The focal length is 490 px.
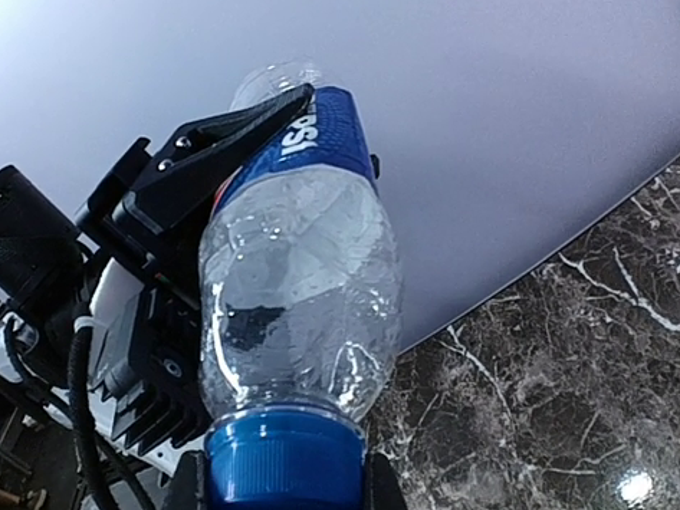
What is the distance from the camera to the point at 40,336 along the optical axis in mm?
241

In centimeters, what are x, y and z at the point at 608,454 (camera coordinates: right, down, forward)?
(23.2, 17.0, 35.7)

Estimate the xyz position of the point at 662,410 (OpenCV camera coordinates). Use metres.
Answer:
(0.279, 0.135, 0.350)

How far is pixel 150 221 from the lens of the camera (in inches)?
6.78

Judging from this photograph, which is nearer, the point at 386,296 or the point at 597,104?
the point at 386,296

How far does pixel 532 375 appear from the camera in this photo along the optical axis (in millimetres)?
466

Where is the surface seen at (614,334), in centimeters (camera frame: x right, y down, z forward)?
(27.3, 8.0, 43.5)

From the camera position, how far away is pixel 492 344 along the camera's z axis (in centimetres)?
53.0

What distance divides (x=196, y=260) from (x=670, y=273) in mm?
469

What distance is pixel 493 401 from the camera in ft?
1.552

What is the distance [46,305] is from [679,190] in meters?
0.626

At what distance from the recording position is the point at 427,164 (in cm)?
53.8

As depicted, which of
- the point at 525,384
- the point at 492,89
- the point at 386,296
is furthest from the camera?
the point at 492,89

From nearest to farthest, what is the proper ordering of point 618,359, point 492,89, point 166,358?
point 166,358 < point 618,359 < point 492,89

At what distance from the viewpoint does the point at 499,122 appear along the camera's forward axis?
1.717 ft

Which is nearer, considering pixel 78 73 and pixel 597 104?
pixel 78 73

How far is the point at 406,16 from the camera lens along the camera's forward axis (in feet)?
1.492

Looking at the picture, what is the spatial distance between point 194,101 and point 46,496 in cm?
291.2

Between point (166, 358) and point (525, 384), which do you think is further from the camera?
point (525, 384)

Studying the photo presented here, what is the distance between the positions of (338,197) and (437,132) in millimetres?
422

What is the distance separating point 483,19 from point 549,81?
0.358 ft

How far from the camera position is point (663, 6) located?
0.473m

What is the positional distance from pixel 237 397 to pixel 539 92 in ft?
1.739
